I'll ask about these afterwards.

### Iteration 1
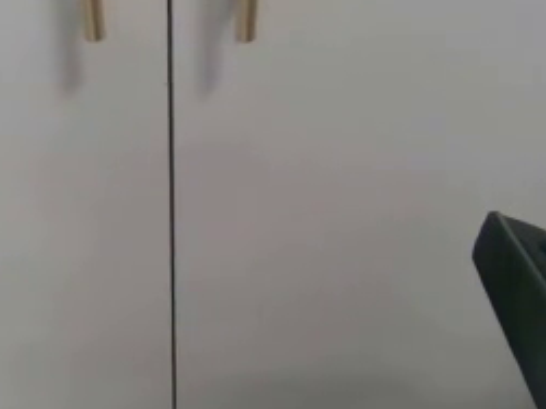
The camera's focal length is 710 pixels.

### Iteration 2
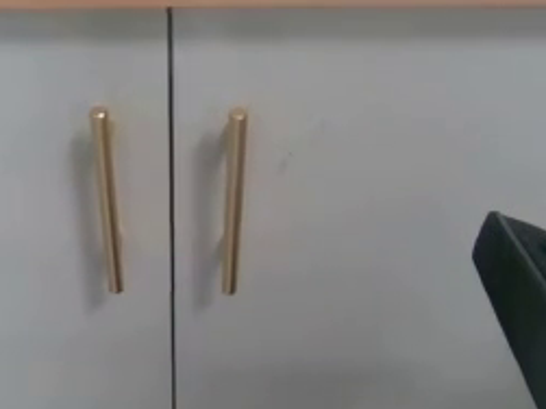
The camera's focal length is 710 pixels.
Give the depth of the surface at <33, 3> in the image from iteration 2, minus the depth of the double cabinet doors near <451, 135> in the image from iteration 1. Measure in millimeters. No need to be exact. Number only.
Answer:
-105
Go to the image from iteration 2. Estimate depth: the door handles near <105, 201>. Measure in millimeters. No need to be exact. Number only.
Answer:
401
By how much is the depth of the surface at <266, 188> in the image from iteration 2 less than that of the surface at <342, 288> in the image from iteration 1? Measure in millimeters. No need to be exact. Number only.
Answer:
82
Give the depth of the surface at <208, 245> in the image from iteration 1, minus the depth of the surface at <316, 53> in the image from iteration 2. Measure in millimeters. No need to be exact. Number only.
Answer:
95
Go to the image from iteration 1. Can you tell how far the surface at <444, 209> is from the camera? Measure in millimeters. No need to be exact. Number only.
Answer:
490
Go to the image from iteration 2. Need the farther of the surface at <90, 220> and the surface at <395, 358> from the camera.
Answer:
surface at <395, 358>
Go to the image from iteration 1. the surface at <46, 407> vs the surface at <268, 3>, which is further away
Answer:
surface at <46, 407>
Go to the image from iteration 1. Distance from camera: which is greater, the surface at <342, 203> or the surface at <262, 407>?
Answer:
surface at <262, 407>
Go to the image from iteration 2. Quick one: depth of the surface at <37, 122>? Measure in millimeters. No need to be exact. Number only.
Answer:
396
